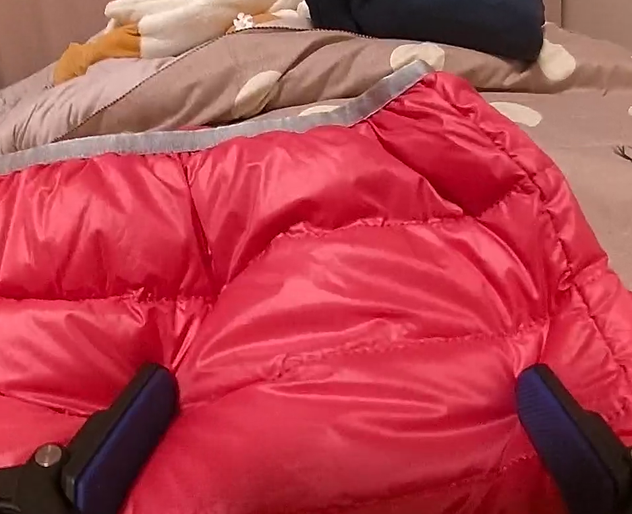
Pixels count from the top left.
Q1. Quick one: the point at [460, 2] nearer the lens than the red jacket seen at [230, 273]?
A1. no

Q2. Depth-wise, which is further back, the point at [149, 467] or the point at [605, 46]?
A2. the point at [605, 46]

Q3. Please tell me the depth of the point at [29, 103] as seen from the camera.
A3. ~68.0 centimeters

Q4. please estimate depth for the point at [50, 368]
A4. ~10.3 centimeters

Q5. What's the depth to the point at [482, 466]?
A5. ~8.5 centimeters

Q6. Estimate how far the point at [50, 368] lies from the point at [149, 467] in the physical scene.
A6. ~4.9 centimeters

